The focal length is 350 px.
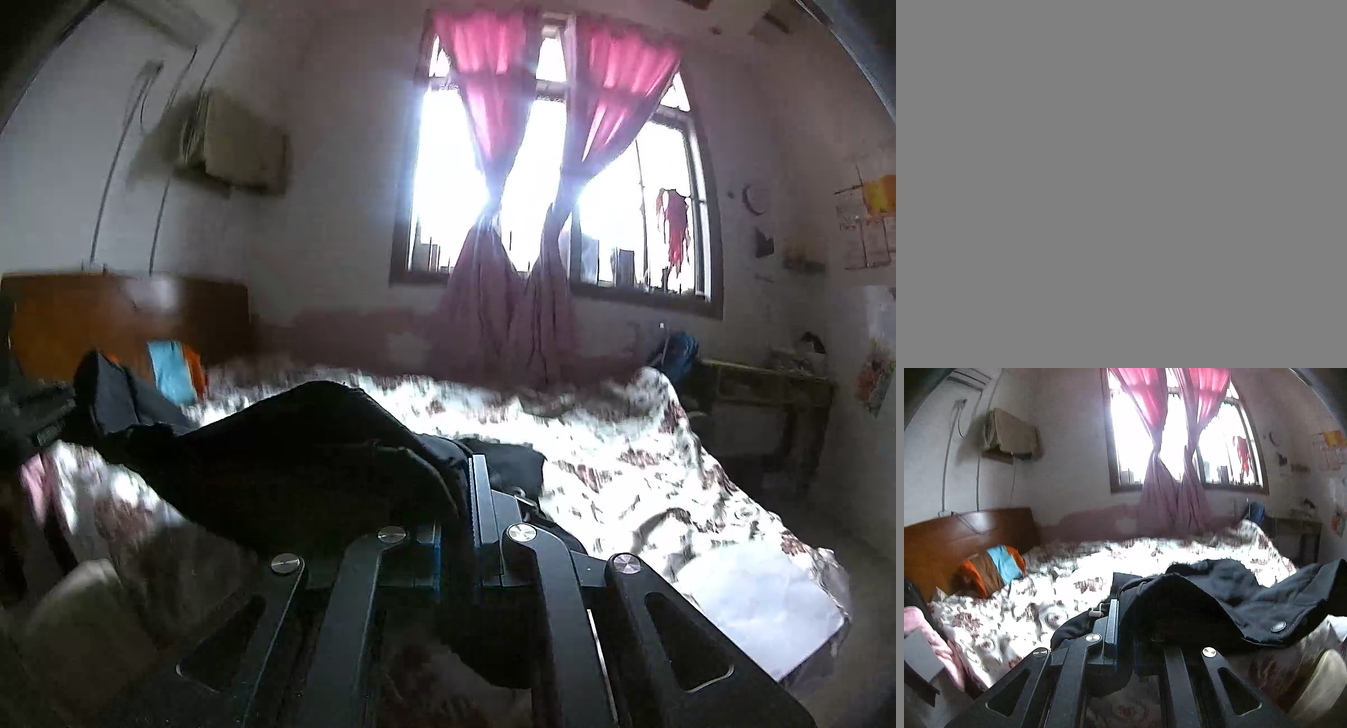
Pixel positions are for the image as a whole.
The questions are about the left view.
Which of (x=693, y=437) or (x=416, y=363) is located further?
(x=416, y=363)

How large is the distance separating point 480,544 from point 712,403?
1575 millimetres

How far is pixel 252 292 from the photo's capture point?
5.684ft

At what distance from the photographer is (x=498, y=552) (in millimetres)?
78

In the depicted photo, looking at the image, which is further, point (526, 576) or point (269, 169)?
point (269, 169)

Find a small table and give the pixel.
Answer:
(761, 403)

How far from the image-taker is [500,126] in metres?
1.398

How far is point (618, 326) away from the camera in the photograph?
1.563 meters

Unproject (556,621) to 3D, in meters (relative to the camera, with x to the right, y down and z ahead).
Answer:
(0.019, 0.046, 0.050)

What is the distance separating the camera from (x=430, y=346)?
1.653 meters

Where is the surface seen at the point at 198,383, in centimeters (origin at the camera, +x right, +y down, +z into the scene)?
(-101.9, 3.2, 110.2)

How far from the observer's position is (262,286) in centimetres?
172.5

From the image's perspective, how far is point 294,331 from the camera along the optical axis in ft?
5.730

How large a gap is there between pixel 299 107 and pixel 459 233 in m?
1.425

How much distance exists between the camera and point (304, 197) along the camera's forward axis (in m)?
1.631

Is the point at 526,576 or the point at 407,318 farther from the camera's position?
the point at 407,318

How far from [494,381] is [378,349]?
1.991ft

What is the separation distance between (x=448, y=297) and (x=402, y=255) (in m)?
0.329
